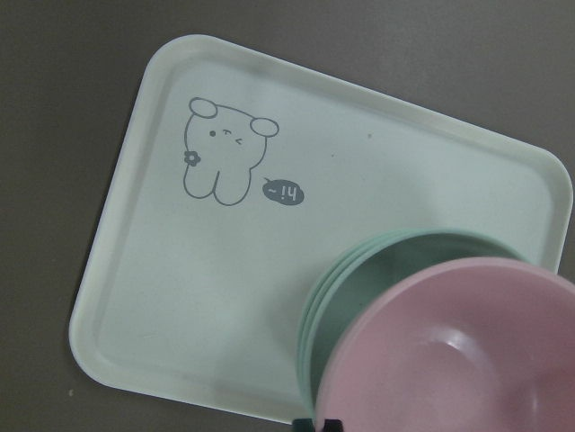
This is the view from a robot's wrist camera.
Range to the surface at 64,400? (Unit: centimeters)
25.6
As seen in the photo, which lies farther from the camera: the surface at 446,303 or the surface at 307,297?
surface at 307,297
How far off is the surface at 412,147 from whoever took this picture? (Unit: centimeters)
29.4
Guess how far the surface at 119,344 is from the lens. (Unit: centimeters)
26.1
Checking: how far is the surface at 120,403 from my camera right now? (Unit: centimeters)
26.1
Find the distance between the surface at 320,95 and the camera. (Unit: centimeters)
28.3
Work out how far the surface at 412,147 is from the surface at 119,344. (Unit: centimeters)
23.4
